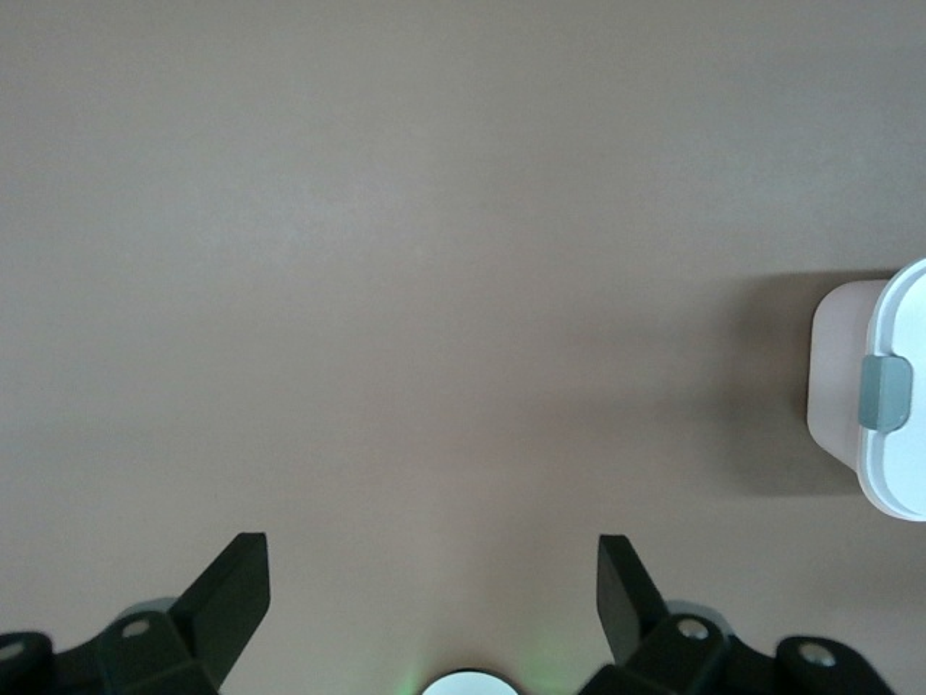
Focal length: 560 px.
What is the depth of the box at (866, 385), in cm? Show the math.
True size ≈ 19.4 cm
Endpoints: (866, 283), (866, 494)
Size in pixels = 494 − 283 = 211 px
Distance = focal length × true size ÷ size in pixels = 560 × 19.4 ÷ 211 = 51.5 cm
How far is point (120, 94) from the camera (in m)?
0.60
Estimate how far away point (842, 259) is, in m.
0.62
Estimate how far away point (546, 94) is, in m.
0.59
